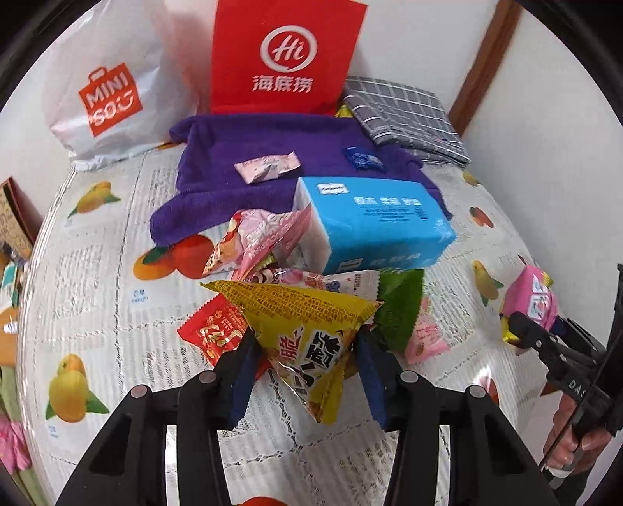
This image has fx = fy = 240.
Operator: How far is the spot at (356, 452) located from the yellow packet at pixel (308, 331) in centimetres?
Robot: 12.9 cm
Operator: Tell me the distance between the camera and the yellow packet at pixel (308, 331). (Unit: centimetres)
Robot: 9.8 cm
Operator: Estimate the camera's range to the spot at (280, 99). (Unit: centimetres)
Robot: 32.2 cm
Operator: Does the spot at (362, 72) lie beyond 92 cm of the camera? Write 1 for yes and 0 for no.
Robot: 0
